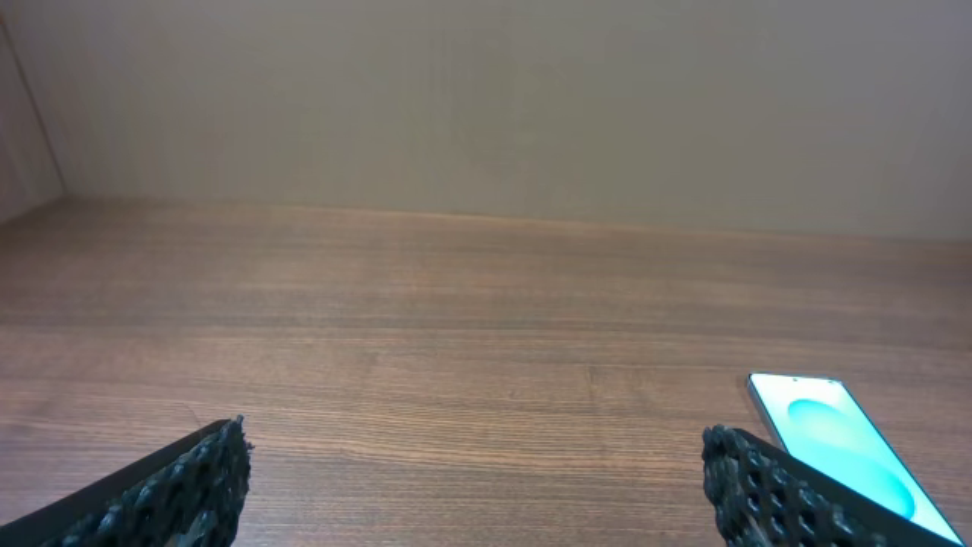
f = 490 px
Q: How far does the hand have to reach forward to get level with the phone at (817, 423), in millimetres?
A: 183 millimetres
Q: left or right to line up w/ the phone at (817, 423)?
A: right
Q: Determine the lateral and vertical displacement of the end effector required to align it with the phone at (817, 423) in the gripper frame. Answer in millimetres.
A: right by 225 millimetres; down by 164 millimetres
